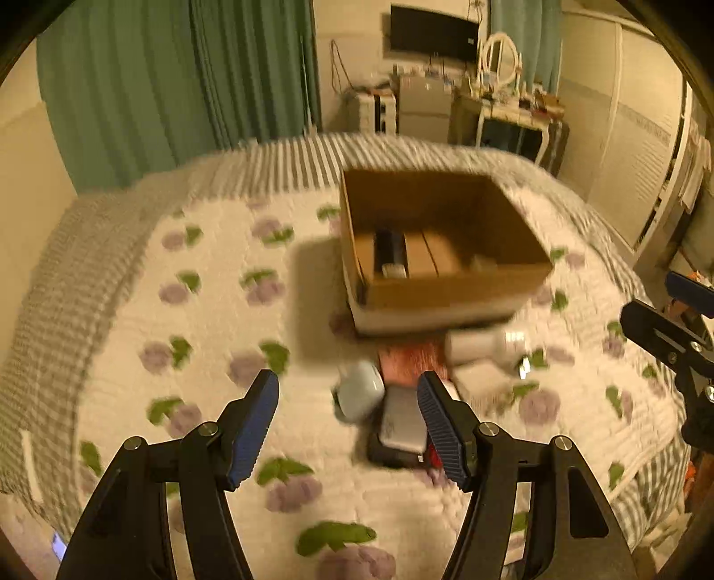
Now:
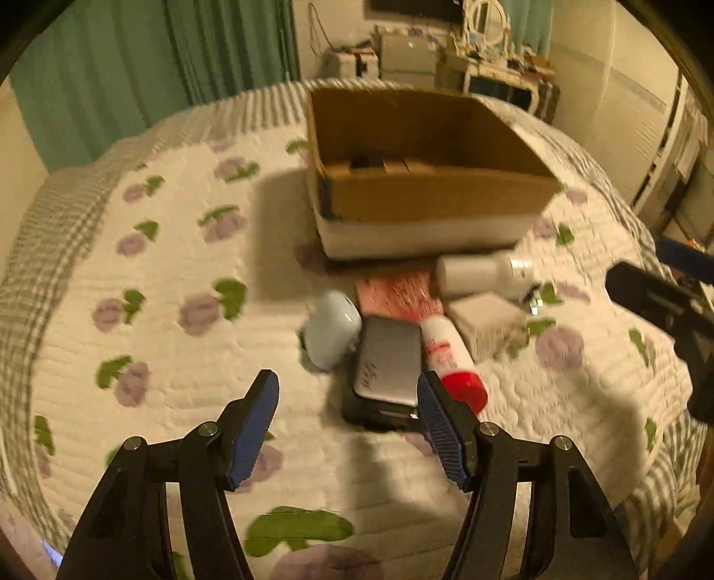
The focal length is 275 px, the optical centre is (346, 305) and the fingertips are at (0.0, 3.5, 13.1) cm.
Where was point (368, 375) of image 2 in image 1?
[388, 428]
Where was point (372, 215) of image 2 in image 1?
[395, 303]
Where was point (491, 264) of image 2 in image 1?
[488, 338]
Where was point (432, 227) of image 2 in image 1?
[442, 310]
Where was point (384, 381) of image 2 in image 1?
[400, 432]
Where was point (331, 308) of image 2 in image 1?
[362, 379]
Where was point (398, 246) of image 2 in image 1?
[414, 325]
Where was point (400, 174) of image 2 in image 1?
[420, 279]
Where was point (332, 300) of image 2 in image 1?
[362, 370]
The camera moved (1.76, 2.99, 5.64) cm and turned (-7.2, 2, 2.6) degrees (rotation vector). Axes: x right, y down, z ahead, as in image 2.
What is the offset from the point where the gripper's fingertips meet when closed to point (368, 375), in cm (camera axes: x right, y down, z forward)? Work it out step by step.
Match in image 1: (388, 428)
Lens distortion: too large to triangulate
Depth ≈ 14.9 cm
Right of the camera = (x - centre x) * depth / focal length = (368 - 346) * 14.9 / 275 = 1.2 cm
Down from the camera = (y - centre y) * depth / focal length = (375 - 305) * 14.9 / 275 = 3.8 cm
Offset = (right, down, depth) - fingertips = (1.2, 3.8, 14.9) - (0.0, 3.5, 13.1) = (1.2, 0.3, 1.8) cm
Between the fingers? no
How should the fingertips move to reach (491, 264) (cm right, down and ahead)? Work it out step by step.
Match in image 1: (488, 338)
Lens distortion: too large to triangulate
Depth ≈ 21.0 cm
Right of the camera ≈ 12.4 cm
Down from the camera ≈ -3.5 cm
Offset = (right, down, depth) - fingertips = (12.4, -3.5, 21.0) - (0.0, 3.5, 13.1) = (12.4, -7.0, 7.9) cm
Between the fingers? no
